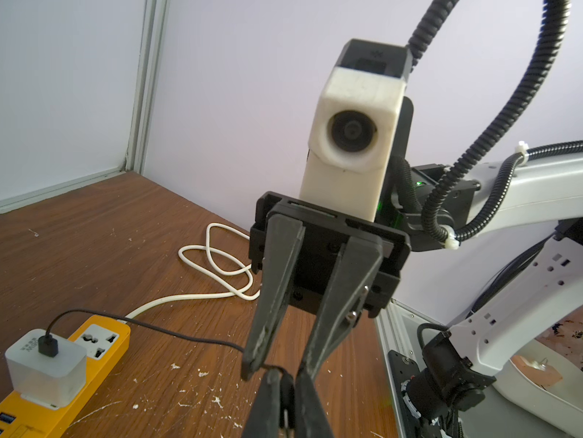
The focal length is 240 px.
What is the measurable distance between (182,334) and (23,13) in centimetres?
45.3

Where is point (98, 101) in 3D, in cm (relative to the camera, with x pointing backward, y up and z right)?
(-48.3, 21.2, -37.9)

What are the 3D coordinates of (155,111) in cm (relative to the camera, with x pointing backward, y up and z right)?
(-58.9, 23.5, -32.3)

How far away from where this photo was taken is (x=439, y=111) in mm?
504

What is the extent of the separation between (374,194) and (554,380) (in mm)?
944

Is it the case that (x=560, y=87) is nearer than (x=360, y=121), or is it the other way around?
(x=360, y=121)

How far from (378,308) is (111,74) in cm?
61.3

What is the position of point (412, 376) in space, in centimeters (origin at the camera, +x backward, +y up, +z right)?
(-47.0, -29.0, 23.7)

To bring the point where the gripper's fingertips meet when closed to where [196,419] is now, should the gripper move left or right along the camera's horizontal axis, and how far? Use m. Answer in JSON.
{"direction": "left", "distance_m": 0.108}

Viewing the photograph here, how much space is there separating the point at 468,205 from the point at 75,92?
0.608m

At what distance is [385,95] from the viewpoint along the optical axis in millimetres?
100

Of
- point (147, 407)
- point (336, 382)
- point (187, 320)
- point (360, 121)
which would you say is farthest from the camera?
point (336, 382)

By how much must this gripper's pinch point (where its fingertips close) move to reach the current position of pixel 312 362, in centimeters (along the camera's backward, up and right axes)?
(-0.4, 0.4, 1.1)

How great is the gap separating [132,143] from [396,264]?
671mm

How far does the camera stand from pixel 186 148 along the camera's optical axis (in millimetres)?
609

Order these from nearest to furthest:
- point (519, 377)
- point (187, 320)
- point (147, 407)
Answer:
point (147, 407), point (187, 320), point (519, 377)

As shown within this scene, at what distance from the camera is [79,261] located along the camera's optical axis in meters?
0.360

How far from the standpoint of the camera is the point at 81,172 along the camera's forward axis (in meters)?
0.507

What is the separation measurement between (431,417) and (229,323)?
36.8 centimetres

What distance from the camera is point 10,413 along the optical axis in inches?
7.37

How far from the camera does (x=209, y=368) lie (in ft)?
1.043

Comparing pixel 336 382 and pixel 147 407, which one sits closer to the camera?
pixel 147 407

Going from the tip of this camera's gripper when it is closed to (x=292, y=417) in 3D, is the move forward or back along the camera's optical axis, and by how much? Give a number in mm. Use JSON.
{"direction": "back", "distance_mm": 19}

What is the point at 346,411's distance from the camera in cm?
35.9

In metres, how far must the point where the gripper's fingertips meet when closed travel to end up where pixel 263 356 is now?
0.014

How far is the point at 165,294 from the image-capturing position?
0.378 meters

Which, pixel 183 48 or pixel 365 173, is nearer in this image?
pixel 365 173
